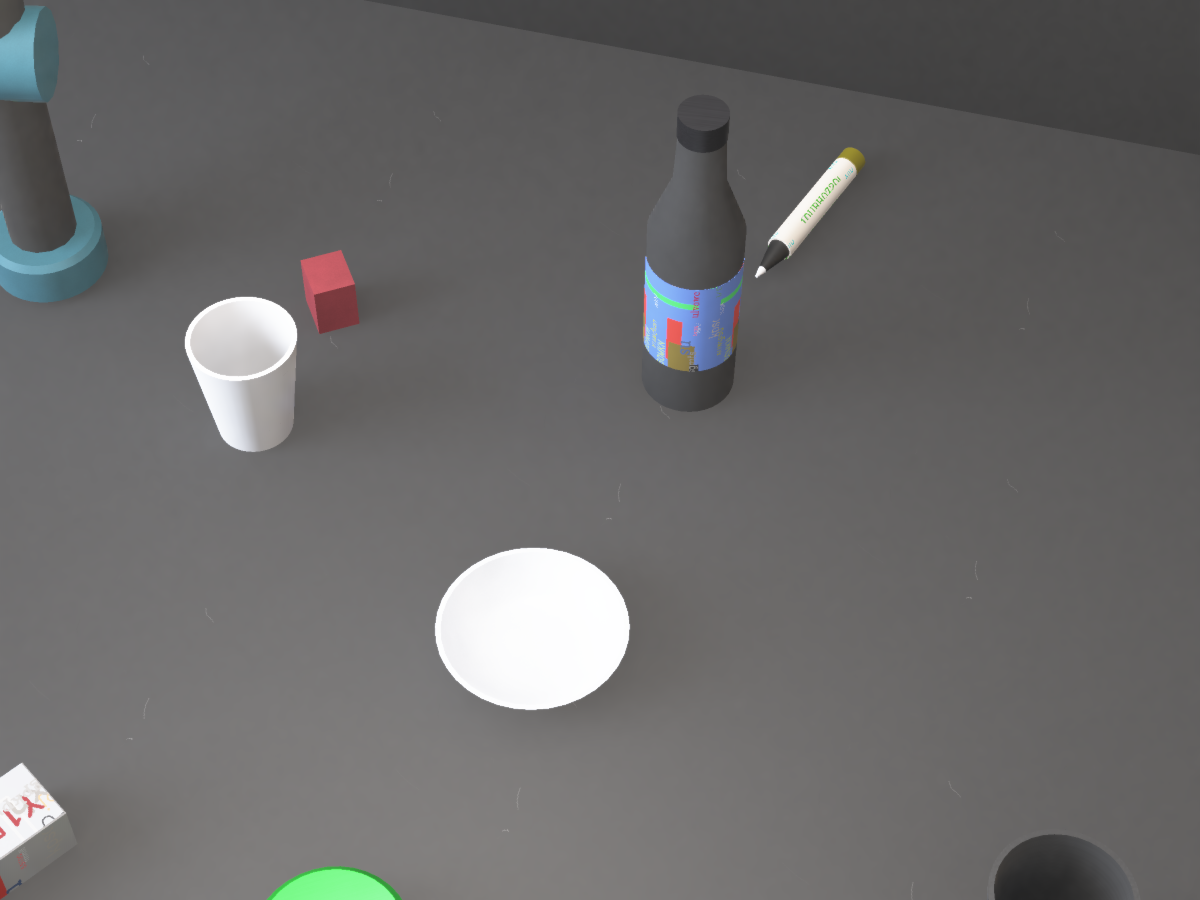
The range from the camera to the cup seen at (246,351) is 1.39 m.
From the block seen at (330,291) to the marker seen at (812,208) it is 0.33 m.
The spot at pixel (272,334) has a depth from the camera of 1.37 m.
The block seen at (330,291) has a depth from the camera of 1.43 m.
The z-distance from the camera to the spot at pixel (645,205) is 1.53 m.
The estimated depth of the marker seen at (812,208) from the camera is 1.50 m.
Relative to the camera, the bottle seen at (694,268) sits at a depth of 1.31 m.
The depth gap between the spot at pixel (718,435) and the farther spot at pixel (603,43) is 0.23 m.
